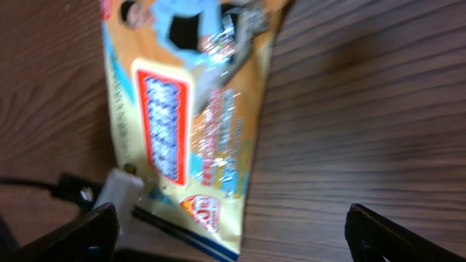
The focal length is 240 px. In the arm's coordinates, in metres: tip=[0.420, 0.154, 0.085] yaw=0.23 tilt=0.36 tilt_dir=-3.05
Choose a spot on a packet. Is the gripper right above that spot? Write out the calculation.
Packet: pixel (188, 46)
Spot straight below the gripper: (274, 133)
Error right in the picture ≈ -0.046 m
Error up in the picture ≈ 0.062 m
Picture right, in the arm's axes = (cos(yaw), sin(yaw)) = (cos(0.23), sin(0.23)) = (0.974, 0.228)
Picture up, in the arm's axes = (-sin(yaw), cos(yaw)) = (-0.228, 0.974)
Move = error right · picture right + error up · picture up = -0.046 · (0.974, 0.228) + 0.062 · (-0.228, 0.974) = (-0.059, 0.050) m
Goal = tip + move = (0.420, 0.154) + (-0.059, 0.050) = (0.361, 0.204) m
Distance to move = √((-0.059)² + 0.050²) = 0.077 m
Lined up (within 0.02 m)? 0.077 ≥ 0.02, so no
